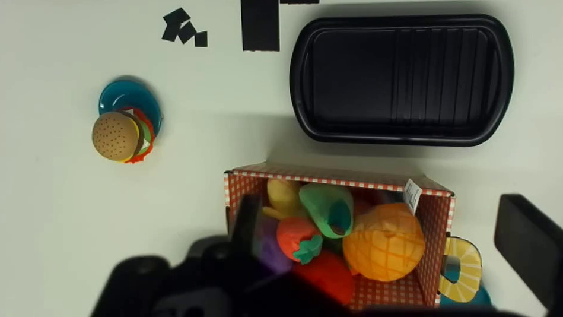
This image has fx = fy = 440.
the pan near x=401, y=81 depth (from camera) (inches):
20.9
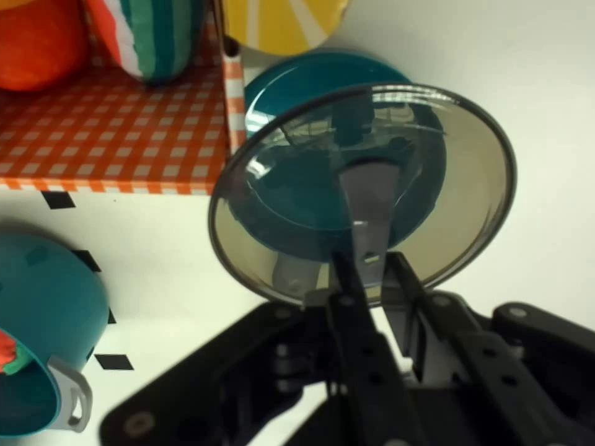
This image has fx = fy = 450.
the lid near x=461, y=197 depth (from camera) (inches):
6.5
